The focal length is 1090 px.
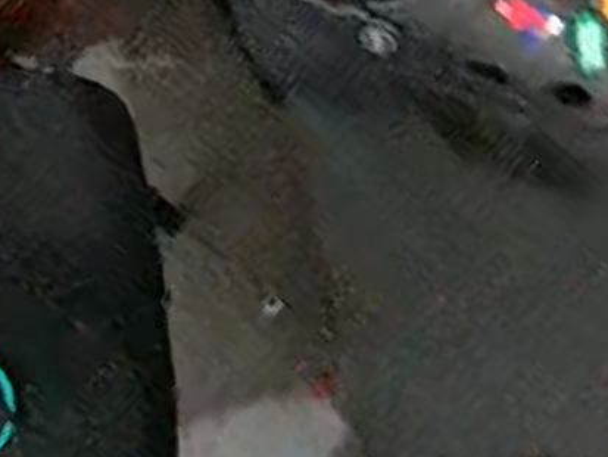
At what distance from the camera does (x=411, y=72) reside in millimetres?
534

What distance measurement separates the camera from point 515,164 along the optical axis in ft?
1.757

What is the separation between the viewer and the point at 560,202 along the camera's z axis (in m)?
0.540

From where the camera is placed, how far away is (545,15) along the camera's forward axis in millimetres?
478

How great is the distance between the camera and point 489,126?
533 mm

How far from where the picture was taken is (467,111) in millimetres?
530

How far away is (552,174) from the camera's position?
0.534 m

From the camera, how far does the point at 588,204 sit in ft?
1.769

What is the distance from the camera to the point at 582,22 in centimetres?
47.8
